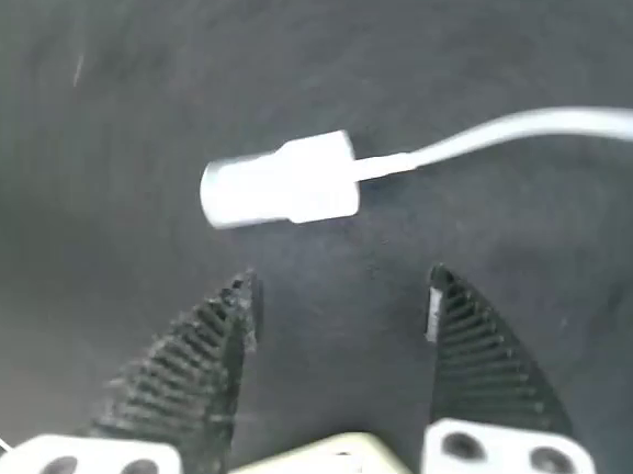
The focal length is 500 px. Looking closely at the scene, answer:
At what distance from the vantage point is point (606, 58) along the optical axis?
12.7 cm

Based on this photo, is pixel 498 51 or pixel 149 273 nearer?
pixel 498 51

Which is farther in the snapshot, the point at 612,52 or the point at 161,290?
the point at 161,290

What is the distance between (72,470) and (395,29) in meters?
0.119

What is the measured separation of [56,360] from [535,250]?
17.6 cm

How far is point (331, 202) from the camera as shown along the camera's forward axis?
14.3 centimetres

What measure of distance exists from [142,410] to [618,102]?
0.446 ft

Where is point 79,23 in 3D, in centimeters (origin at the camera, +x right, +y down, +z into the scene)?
(-6.5, -5.9, 13.3)

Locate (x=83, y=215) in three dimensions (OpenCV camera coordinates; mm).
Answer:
(-76, -7, 161)

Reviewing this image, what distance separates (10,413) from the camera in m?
0.206

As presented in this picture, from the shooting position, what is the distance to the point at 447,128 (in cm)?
13.9

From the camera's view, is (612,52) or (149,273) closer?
(612,52)

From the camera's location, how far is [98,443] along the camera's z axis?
79mm

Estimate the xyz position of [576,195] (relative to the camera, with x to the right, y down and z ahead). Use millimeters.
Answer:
(75, -12, 145)

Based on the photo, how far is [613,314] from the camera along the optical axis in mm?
163

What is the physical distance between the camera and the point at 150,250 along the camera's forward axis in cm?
16.6

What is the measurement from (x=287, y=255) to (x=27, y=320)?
10.3 centimetres

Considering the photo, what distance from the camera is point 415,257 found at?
0.524 feet

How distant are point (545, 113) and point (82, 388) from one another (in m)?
0.190

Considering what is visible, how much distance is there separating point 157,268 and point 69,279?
33mm

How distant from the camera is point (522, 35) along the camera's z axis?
0.413ft
